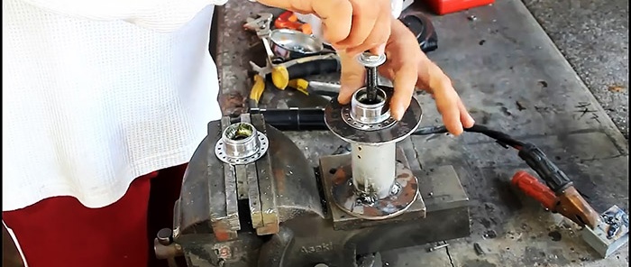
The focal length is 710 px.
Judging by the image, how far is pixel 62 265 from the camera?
883mm

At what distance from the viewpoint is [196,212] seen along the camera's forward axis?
637 mm

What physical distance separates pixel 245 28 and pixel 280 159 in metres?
0.47

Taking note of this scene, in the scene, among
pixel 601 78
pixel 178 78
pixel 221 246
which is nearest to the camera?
pixel 221 246

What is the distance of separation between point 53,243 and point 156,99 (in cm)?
23

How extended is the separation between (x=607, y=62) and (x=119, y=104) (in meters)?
0.67

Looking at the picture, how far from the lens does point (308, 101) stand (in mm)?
965

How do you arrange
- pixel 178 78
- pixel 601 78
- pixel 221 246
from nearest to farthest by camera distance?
pixel 221 246 → pixel 178 78 → pixel 601 78

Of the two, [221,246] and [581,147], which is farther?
[581,147]

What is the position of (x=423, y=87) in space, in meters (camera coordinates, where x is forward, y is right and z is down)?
(0.78, 0.12, -0.05)

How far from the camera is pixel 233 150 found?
0.67 meters

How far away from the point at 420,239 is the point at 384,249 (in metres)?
0.04

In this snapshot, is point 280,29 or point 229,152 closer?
point 229,152

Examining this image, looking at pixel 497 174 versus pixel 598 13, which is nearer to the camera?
pixel 497 174

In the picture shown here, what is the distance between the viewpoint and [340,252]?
69 centimetres

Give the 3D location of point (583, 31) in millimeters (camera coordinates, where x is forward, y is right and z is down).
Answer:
(1075, 408, -156)

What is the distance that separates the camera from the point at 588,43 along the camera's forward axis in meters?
1.04

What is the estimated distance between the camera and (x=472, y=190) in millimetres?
812

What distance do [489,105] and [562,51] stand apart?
0.19 m

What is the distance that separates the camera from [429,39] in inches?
41.1

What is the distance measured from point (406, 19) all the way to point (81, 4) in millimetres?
593

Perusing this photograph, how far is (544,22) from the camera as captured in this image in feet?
3.66

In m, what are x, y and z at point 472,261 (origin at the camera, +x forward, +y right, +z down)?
(0.73, 0.16, 0.13)
